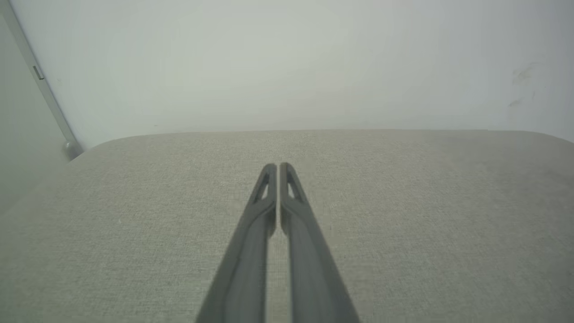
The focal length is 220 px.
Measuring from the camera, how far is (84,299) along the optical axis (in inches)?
6.89

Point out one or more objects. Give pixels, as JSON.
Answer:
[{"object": "grey metal strip", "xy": [40, 76]}]

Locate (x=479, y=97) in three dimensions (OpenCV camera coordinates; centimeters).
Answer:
(58.7, -17.3, 64.4)

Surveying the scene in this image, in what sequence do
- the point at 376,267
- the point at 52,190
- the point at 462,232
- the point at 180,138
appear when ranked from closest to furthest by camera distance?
the point at 376,267
the point at 462,232
the point at 52,190
the point at 180,138

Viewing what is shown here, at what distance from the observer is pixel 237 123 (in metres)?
0.661

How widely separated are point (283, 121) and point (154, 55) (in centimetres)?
38.5

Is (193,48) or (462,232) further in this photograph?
(193,48)

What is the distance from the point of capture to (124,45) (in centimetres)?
54.7

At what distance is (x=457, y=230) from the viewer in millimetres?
237

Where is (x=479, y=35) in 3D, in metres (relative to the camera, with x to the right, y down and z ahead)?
(0.519, -0.320, 0.561)

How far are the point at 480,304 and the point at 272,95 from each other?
1.881ft

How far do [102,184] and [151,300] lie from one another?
215 millimetres

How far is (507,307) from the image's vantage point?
0.576 ft

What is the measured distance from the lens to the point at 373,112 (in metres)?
0.654

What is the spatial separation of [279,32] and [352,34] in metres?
0.185

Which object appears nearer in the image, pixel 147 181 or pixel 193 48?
pixel 147 181

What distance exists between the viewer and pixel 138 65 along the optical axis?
574mm

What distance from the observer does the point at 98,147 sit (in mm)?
428
